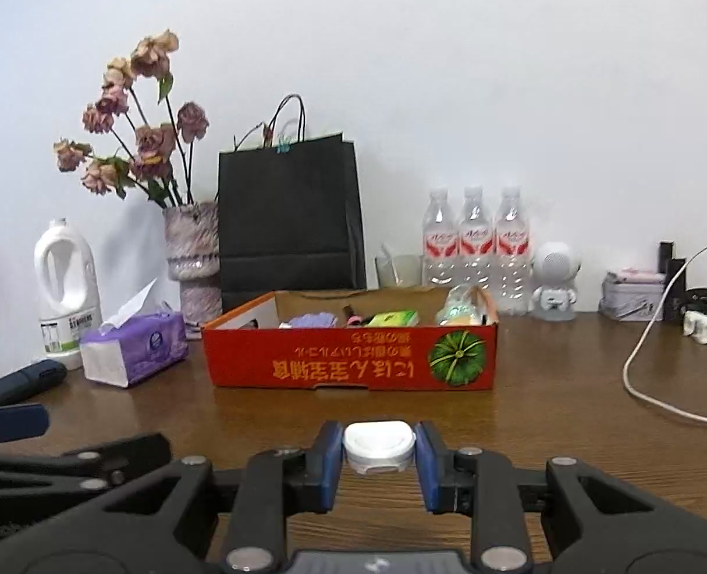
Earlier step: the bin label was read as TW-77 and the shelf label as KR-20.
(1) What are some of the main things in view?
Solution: Flowers in a vase, black paper bag, open box, tissue pack, plastic bottles, white jug, table
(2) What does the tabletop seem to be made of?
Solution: It seems to be made of brown wood.
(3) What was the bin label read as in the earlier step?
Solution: TW-77
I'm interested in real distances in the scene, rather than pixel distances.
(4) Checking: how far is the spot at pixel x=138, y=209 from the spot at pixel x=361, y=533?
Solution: 97.0 centimeters
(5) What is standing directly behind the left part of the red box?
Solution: A black paper bag
